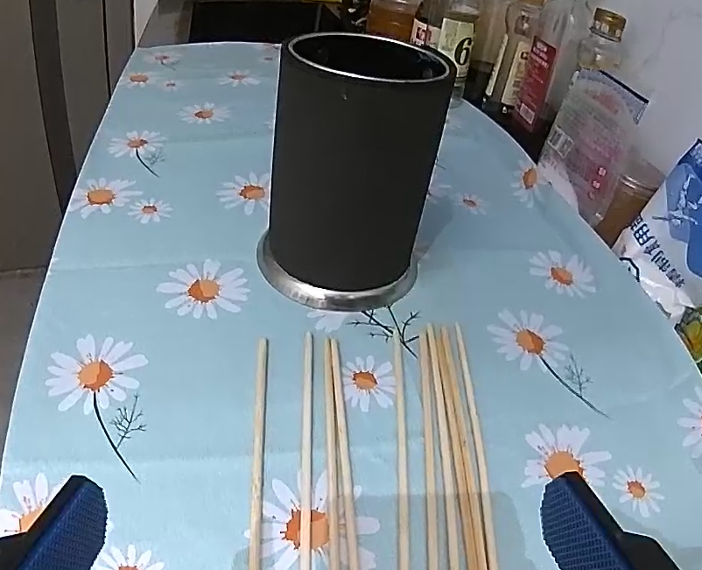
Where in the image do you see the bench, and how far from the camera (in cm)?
(187, 235), 41.5 cm

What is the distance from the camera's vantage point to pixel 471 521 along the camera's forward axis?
0.262 metres

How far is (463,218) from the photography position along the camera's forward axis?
1.600ft

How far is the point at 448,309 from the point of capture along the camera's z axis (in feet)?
1.277

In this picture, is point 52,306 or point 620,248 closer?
point 52,306

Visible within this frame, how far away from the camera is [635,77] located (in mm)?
490

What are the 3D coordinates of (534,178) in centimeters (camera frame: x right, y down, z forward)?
(18.7, -11.1, 52.4)

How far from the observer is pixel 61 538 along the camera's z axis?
0.080 m

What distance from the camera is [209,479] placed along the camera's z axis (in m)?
0.262

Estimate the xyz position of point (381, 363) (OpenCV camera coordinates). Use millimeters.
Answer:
(19, 50, 341)

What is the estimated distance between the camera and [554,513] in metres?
0.102

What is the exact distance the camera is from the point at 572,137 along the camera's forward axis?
479 mm

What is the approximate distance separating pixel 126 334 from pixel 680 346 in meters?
0.400

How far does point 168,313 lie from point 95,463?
0.397ft

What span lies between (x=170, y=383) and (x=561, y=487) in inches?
10.05

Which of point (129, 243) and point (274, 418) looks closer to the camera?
point (274, 418)

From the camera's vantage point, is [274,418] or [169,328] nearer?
[274,418]

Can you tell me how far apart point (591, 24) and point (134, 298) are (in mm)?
527
